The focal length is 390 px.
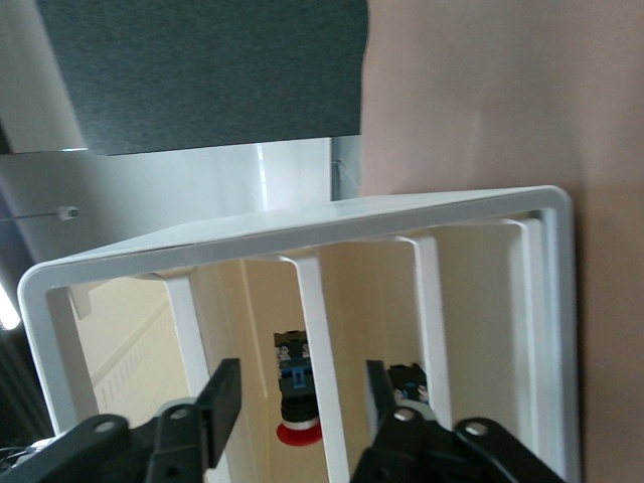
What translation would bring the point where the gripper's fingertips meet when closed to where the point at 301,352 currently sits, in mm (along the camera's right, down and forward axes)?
(-7, 14, 114)

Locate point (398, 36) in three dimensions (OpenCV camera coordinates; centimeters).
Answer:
(8.5, -24.1, 44.7)

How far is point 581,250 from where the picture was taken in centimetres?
22.7

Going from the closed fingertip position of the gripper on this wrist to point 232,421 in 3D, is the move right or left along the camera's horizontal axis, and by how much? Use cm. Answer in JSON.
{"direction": "left", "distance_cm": 2.5}

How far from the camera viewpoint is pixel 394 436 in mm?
103

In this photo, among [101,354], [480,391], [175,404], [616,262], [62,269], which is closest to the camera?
[175,404]

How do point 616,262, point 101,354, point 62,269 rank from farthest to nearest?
point 101,354
point 616,262
point 62,269

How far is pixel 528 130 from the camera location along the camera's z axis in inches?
10.15

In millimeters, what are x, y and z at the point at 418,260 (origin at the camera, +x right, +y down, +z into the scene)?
(52, 8, 217)

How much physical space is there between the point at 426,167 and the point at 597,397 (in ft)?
0.872

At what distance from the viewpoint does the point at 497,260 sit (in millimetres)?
265

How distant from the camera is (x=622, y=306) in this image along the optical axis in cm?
20.5

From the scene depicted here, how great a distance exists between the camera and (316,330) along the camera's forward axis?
20.9 centimetres

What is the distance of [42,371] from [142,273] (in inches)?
2.60

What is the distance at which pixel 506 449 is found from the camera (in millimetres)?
99

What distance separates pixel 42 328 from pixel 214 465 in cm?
12.1

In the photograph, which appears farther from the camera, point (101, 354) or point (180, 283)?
point (101, 354)

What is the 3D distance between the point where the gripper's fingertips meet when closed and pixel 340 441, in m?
0.076

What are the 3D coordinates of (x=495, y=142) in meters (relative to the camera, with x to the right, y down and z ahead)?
(0.130, -0.079, 0.295)

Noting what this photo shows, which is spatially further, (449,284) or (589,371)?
(449,284)

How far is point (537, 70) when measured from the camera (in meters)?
0.243

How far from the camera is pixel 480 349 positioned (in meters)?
0.299

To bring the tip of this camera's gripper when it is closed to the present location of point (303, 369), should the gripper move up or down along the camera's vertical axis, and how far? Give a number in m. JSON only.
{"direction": "down", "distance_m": 0.025}

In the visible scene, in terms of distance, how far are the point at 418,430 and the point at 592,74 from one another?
207 mm

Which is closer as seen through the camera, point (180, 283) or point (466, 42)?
point (180, 283)

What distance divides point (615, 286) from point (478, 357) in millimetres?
119

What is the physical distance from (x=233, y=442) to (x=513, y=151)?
0.273 m
